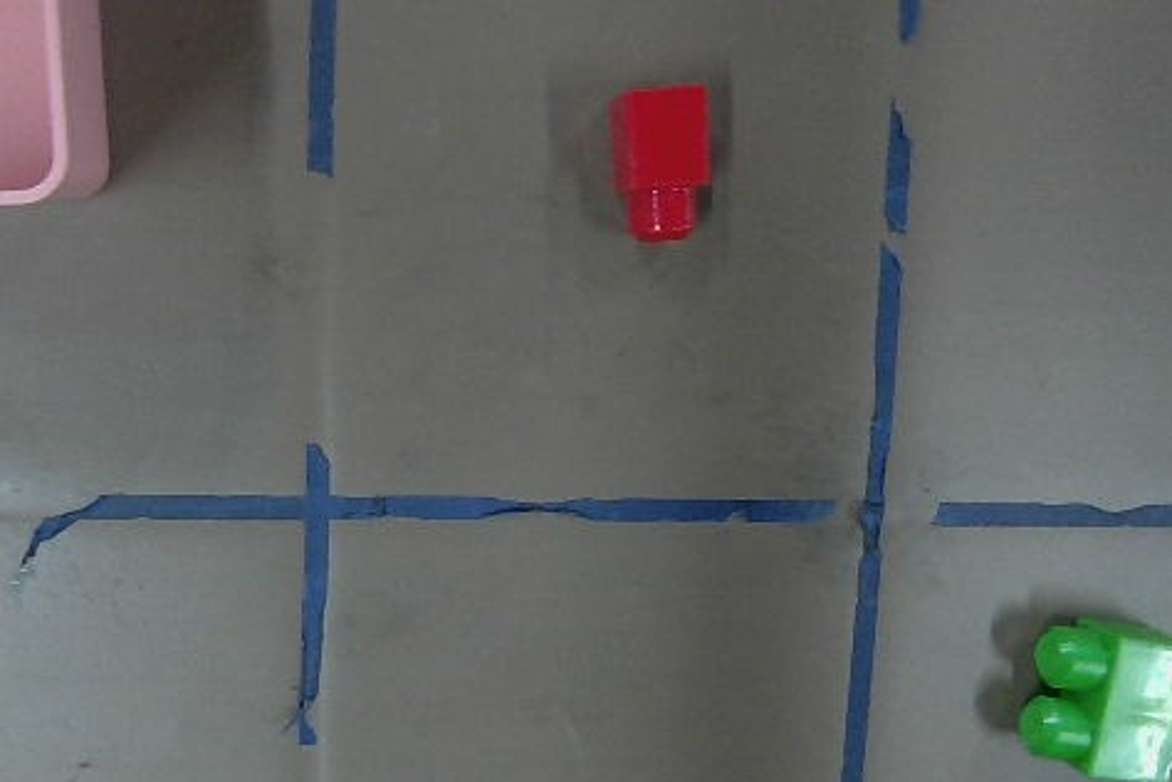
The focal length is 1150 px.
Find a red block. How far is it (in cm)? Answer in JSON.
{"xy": [658, 124], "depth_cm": 43.4}
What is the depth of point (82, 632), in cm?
46.9
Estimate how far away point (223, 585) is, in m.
0.47
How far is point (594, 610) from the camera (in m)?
0.49
